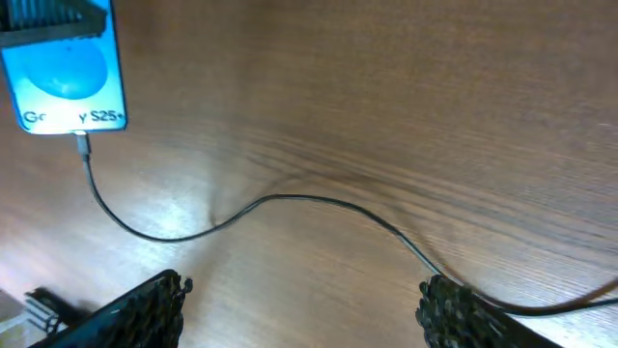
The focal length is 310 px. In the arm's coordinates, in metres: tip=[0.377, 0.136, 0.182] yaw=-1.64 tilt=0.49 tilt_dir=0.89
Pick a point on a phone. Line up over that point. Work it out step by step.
Phone: pixel (63, 72)
Going straight down, the gripper lands at: (396, 183)
Error right in the image ≈ -0.232 m
Error up in the image ≈ 0.087 m
Image right, in the arm's axes = (cos(yaw), sin(yaw)) = (cos(-1.64), sin(-1.64)) = (-0.069, -0.998)
Image up, in the arm's axes = (-sin(yaw), cos(yaw)) = (0.998, -0.069)
Move = error right × image right + error up × image up = -0.232 × (-0.069, -0.998) + 0.087 × (0.998, -0.069) = (0.103, 0.226) m
Goal = tip + move = (0.377, 0.136) + (0.103, 0.226) = (0.480, 0.362) m
Distance to move = √(0.103² + 0.226²) = 0.248 m
Lined up before moving (within 0.02 m)? 0.248 ≥ 0.02, so no
